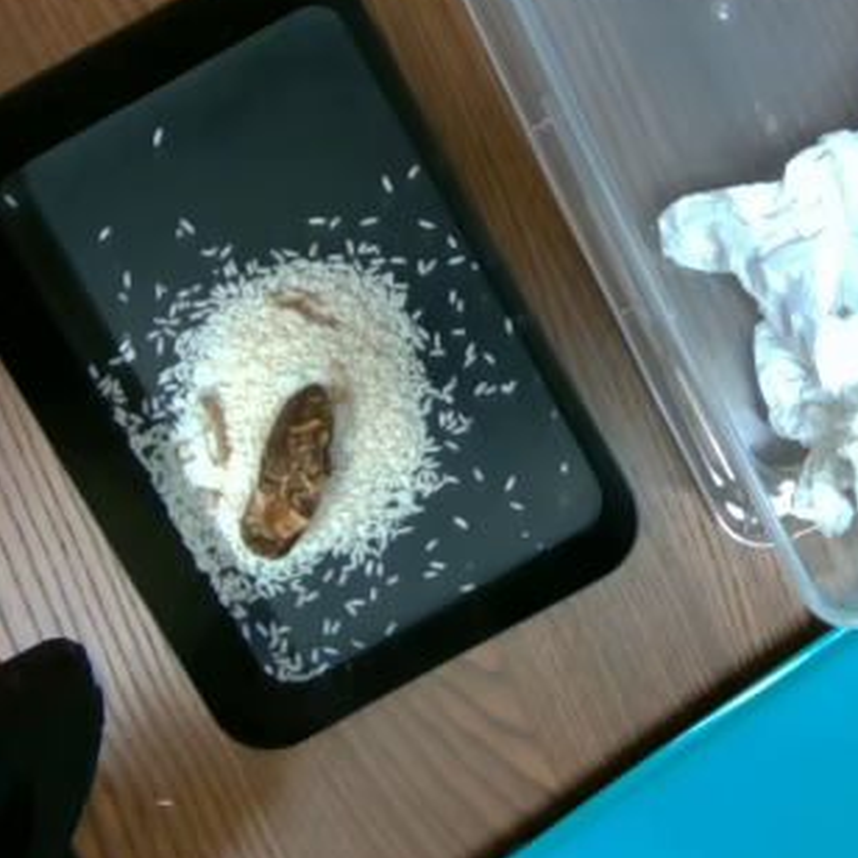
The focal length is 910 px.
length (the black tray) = 28.2cm
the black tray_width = 19.0cm
